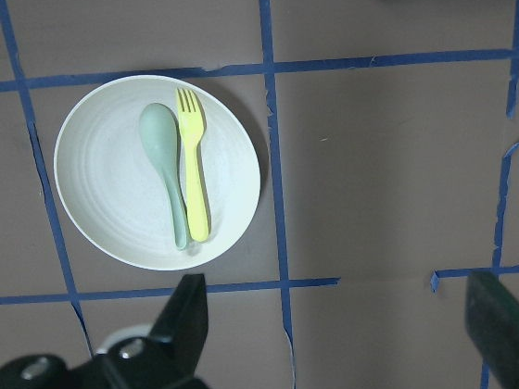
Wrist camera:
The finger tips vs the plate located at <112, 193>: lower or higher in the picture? Lower
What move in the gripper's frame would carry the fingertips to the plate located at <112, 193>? Left: 8.5 in, down: 1.5 in, forward: 11.2 in
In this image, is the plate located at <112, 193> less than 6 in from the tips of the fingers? No
